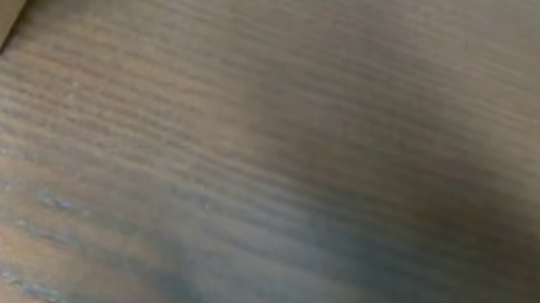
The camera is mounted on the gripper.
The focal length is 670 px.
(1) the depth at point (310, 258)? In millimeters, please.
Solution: 192
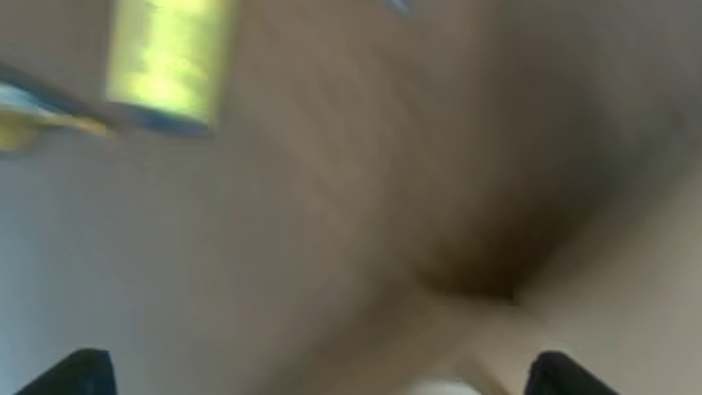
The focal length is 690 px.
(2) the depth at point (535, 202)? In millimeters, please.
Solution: 360
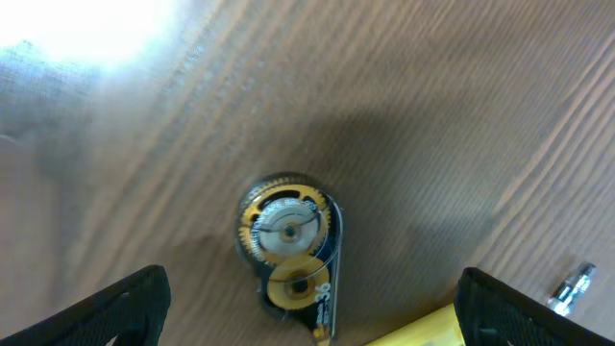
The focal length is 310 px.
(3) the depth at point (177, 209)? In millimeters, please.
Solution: 132
